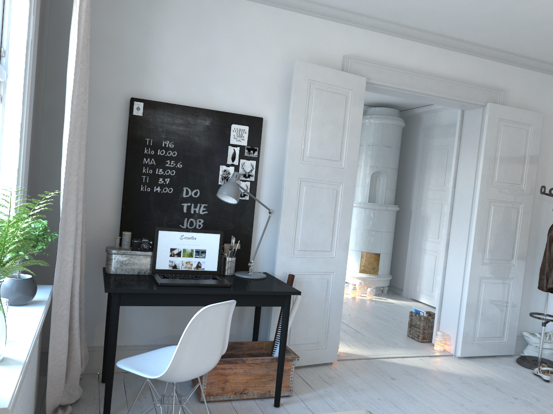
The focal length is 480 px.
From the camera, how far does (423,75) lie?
406cm

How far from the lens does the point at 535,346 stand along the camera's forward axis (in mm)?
4607

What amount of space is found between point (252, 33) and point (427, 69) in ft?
5.20

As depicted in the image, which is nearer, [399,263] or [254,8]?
[254,8]

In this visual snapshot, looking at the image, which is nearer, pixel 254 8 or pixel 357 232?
pixel 254 8

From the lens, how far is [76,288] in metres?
2.58

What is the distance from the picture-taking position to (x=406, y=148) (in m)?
7.43

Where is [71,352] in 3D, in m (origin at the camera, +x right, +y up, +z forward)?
(-1.13, -0.76, 2.64)

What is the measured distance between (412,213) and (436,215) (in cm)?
51

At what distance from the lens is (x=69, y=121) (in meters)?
2.48

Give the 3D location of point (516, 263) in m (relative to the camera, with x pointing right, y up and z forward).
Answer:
(2.28, -0.46, 4.55)

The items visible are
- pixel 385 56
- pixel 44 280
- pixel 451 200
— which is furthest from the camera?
pixel 451 200

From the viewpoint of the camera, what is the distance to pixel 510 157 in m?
4.41

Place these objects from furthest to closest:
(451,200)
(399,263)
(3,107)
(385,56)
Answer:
(399,263)
(451,200)
(385,56)
(3,107)

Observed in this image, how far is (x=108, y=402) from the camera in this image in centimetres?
267

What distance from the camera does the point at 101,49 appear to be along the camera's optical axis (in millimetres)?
3191

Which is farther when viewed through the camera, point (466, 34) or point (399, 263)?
point (399, 263)

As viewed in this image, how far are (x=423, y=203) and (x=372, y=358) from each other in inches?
130

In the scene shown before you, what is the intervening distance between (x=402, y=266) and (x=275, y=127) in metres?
4.37

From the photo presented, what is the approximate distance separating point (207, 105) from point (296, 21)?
3.18 feet

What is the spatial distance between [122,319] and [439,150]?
4943mm

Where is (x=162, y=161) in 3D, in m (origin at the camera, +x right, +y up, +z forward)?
(-0.79, 0.38, 3.34)

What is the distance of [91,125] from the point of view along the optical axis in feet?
10.5
